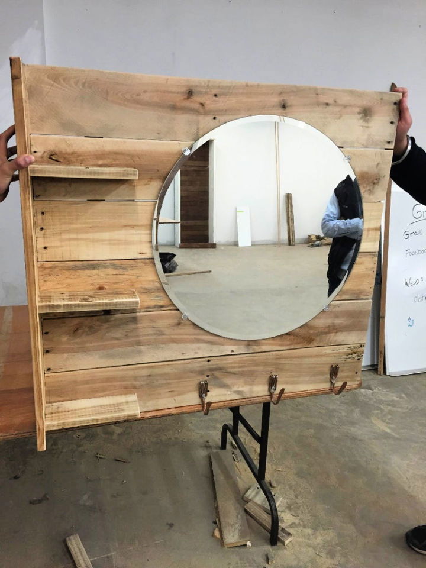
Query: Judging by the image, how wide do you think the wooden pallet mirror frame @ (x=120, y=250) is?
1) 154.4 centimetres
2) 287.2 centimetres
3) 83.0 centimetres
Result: 3) 83.0 centimetres
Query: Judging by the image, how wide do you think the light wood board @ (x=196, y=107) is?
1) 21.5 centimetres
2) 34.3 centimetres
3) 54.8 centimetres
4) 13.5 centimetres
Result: 4) 13.5 centimetres
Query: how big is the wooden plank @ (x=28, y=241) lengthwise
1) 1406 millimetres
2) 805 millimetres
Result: 2) 805 millimetres
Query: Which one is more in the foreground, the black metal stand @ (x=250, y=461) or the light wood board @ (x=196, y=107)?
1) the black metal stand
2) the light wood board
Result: 2) the light wood board
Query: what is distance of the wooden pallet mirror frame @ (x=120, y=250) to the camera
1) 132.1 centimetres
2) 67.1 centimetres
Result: 1) 132.1 centimetres
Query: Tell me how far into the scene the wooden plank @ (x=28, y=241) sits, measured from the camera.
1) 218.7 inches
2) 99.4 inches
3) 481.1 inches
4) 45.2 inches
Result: 4) 45.2 inches
